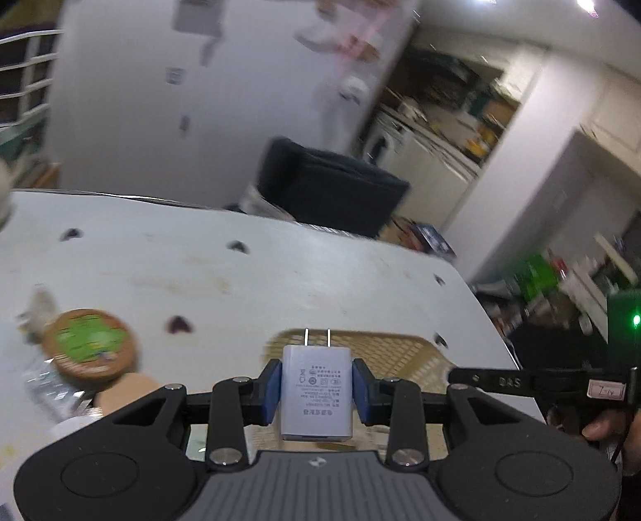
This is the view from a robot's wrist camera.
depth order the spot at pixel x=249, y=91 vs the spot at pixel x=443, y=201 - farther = spot at pixel x=443, y=201
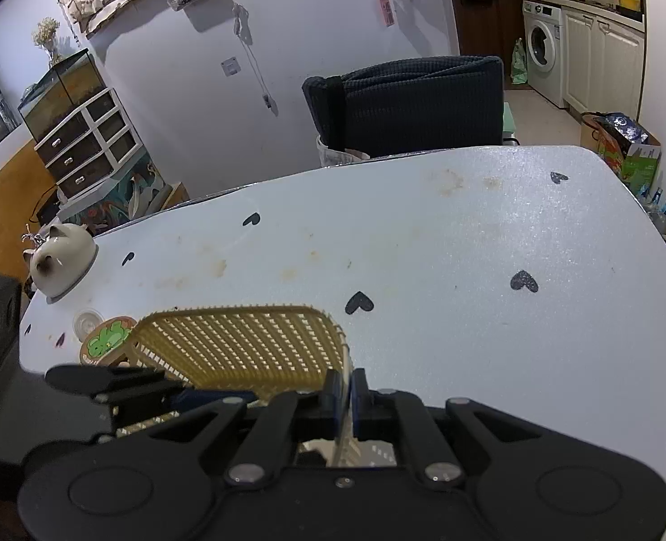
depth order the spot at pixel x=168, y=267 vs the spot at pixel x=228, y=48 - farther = spot at pixel x=228, y=48
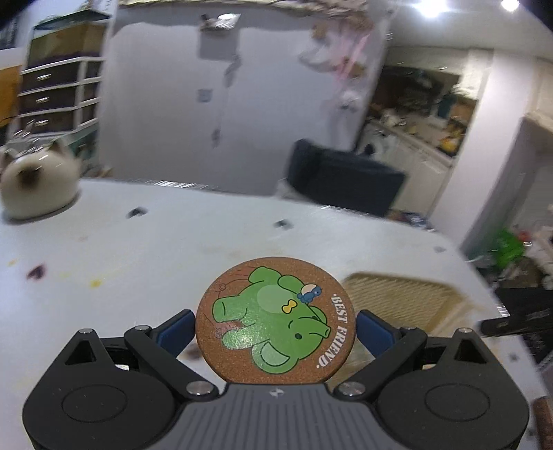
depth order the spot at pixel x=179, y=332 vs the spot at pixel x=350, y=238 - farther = spot at pixel x=350, y=238
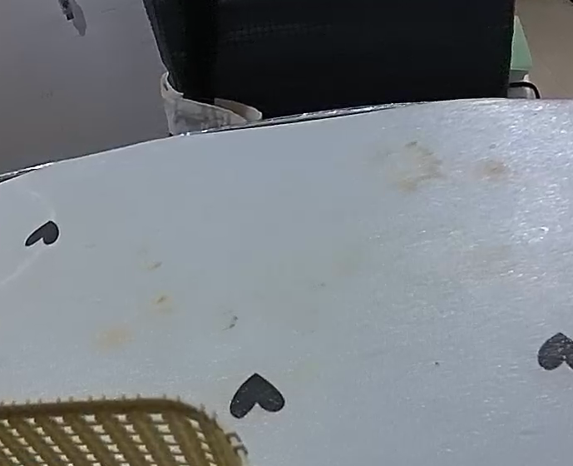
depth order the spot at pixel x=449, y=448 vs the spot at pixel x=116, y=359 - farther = spot at pixel x=116, y=359
